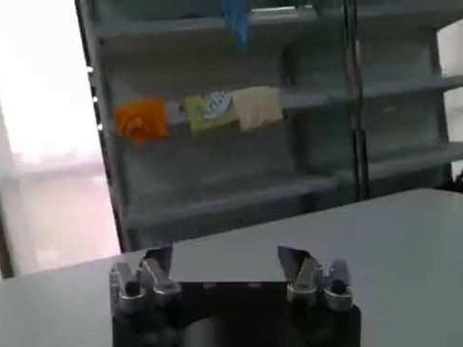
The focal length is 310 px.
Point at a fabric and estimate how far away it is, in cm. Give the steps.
Location: (257, 105)
Edges: (254, 87), (261, 126)
Size in the image = √((261 − 254)² + (126 − 87)²) = 40 px
Actual size ≈ 15.6 cm
Distance from the camera = focal length × actual size / size in the image = 310 × 15.6 / 40 = 120.9 cm
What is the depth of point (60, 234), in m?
1.706
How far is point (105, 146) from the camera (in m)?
1.026
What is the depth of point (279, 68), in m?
1.626
